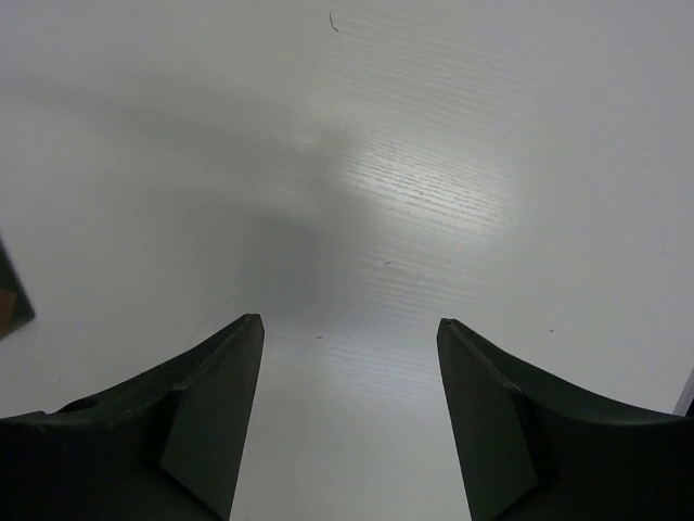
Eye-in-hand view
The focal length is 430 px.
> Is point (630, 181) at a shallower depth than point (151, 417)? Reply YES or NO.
NO
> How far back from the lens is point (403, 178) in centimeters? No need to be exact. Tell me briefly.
Along the camera's viewing axis, point (403, 178) is 26 centimetres out.
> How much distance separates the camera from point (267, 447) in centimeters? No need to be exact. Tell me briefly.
Judging by eye, point (267, 447) is 30 centimetres from the camera.
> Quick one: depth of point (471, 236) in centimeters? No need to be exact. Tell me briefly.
The camera sees point (471, 236) at a depth of 27 centimetres.
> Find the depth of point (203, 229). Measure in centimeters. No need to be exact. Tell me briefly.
The distance between the lens and point (203, 229) is 26 centimetres.
